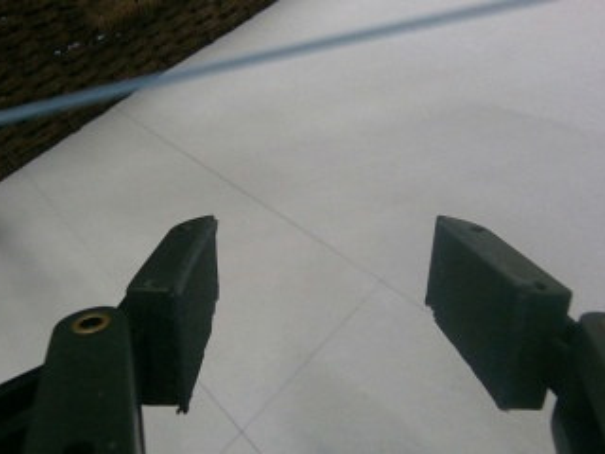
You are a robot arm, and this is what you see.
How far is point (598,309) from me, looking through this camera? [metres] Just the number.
0.173

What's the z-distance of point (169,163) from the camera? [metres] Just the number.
0.289

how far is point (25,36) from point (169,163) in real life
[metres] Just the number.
0.139

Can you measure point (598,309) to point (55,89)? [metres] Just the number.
0.376

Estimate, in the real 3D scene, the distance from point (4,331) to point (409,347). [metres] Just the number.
0.218

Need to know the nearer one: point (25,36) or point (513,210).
point (513,210)

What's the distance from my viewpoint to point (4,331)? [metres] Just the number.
0.223

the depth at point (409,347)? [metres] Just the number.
0.178

